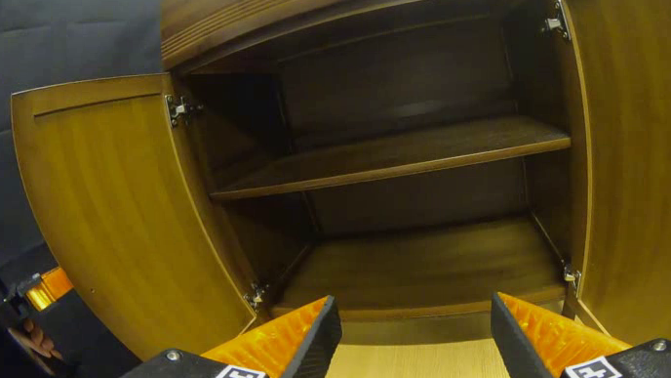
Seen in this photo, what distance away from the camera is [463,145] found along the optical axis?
0.395 m

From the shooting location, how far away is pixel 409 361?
472 mm

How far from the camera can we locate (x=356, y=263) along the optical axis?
69.4cm

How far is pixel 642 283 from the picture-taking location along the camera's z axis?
0.172 m

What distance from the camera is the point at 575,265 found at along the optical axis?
0.326 m

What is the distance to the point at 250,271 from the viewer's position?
1.863 feet

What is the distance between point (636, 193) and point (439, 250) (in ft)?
1.599

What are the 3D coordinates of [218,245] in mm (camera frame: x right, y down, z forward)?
(-204, 111, 504)

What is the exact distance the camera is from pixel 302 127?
2.475ft

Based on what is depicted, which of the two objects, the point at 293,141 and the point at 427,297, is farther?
the point at 293,141

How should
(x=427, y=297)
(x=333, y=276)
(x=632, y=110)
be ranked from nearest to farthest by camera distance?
(x=632, y=110) < (x=427, y=297) < (x=333, y=276)

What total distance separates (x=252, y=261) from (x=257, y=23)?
0.459m

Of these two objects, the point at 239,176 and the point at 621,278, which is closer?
the point at 621,278

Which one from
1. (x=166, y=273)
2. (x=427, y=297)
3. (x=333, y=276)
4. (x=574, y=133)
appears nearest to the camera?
(x=574, y=133)

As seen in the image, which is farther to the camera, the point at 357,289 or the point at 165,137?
the point at 357,289

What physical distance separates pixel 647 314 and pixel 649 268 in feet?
0.189

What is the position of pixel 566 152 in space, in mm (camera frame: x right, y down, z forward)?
(295, -49, 319)

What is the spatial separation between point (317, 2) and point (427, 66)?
0.391m

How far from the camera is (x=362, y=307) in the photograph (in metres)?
0.531

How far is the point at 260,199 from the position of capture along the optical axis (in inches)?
25.55

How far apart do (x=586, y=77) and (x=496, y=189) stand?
1.650 ft

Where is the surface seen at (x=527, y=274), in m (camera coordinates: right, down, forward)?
(0.323, 0.182, 0.452)

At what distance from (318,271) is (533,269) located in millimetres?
461
